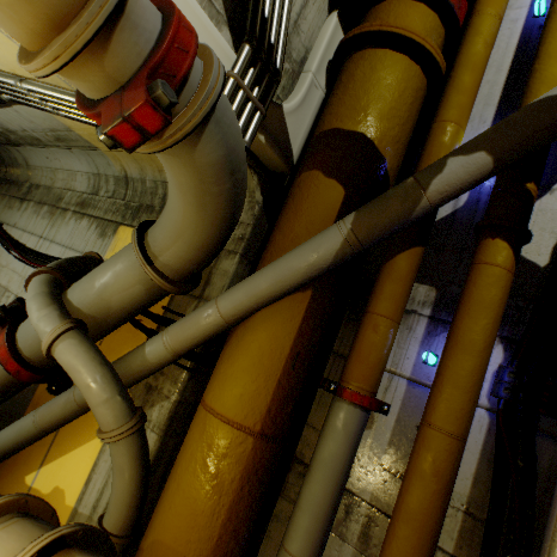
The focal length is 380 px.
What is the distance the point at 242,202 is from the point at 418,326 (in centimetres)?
152

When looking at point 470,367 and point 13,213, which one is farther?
point 13,213

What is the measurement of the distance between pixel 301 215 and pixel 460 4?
7.20ft

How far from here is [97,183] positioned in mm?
4901

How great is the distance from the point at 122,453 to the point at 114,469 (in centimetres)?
15

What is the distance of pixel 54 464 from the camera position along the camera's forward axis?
11.6ft

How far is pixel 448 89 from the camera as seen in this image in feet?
9.23

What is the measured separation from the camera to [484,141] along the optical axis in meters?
2.06

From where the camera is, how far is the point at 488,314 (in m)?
2.20

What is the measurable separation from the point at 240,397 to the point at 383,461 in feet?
3.42

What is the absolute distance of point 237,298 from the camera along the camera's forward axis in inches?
101

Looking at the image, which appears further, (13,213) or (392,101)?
(13,213)

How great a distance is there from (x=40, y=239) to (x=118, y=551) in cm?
416

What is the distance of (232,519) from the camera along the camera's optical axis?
2.37m

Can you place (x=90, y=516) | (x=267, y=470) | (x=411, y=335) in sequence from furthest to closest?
1. (x=90, y=516)
2. (x=411, y=335)
3. (x=267, y=470)

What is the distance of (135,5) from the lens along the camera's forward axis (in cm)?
147

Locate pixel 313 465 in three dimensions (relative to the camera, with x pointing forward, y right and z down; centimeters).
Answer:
(241, 22, 115)

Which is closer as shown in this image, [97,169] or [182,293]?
[182,293]

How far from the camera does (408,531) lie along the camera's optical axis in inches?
80.2

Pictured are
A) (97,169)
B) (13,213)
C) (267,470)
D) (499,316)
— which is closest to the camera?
(499,316)

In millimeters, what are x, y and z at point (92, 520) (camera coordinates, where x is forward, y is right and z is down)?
(3081, -1461, 1896)

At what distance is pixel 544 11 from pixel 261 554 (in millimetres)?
4744

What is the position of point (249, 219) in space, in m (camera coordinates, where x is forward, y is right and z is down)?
(3.32, -0.26, -0.52)
